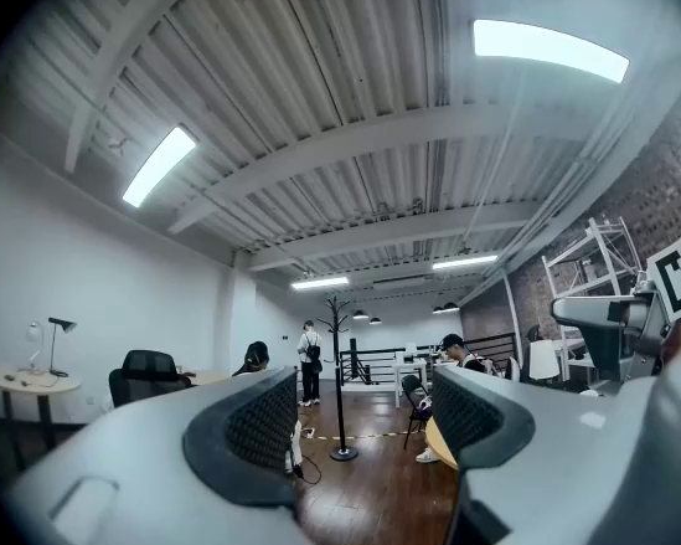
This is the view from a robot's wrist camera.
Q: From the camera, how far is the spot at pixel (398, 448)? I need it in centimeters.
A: 143.6
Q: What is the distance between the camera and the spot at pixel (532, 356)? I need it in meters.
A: 0.573
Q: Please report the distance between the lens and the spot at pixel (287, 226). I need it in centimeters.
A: 289.1
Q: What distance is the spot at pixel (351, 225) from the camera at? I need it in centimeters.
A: 287.5
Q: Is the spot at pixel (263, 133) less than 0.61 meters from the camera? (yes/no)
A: No
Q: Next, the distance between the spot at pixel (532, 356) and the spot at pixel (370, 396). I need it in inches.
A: 143.9
